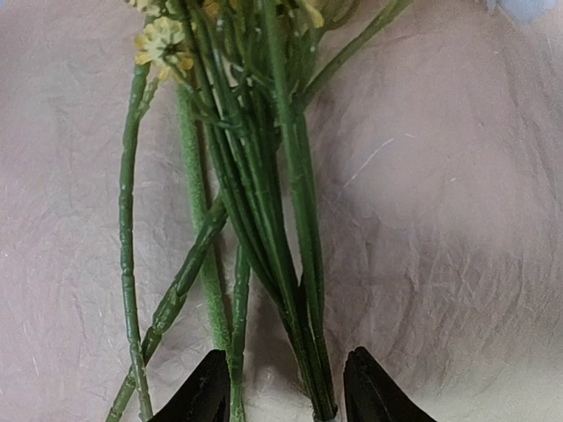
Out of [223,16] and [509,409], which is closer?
[223,16]

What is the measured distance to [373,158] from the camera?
0.318ft

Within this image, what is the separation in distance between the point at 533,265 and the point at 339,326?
85 mm

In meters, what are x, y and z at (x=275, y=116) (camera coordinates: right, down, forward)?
(-0.002, -0.025, 0.077)

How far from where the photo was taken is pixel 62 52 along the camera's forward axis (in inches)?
4.60

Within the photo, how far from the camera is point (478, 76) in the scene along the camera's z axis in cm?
9.0

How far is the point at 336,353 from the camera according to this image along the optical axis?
10.0cm

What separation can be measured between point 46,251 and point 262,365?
0.12 metres

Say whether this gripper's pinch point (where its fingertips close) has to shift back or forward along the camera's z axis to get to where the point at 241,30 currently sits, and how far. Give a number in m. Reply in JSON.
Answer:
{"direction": "back", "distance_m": 0.024}

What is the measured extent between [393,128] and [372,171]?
17 mm

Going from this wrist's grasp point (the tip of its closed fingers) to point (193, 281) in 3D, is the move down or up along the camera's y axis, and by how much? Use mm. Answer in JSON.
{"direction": "up", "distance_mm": 27}

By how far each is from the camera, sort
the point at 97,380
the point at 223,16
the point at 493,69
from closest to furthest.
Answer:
the point at 223,16
the point at 493,69
the point at 97,380

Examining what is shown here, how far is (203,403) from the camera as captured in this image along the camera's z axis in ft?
0.22

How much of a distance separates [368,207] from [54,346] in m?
0.17

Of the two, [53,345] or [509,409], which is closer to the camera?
[509,409]

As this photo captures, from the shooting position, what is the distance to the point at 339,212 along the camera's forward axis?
0.10 metres

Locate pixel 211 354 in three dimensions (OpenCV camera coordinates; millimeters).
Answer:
(-23, 46, 86)

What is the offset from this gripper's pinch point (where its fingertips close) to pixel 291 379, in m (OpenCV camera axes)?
(0.002, 0.013, 0.009)

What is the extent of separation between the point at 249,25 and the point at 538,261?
137 mm

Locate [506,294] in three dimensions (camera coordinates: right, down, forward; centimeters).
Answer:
(8.8, 3.4, 9.2)

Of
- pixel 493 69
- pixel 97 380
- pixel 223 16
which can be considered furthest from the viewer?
pixel 97 380

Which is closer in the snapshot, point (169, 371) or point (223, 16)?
point (223, 16)

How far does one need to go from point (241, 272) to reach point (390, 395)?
6.3 centimetres

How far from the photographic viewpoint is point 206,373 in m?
0.08

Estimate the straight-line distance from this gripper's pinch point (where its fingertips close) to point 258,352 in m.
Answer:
0.01

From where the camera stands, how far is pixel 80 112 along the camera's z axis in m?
0.12

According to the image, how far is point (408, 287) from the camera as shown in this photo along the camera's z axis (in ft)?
0.32
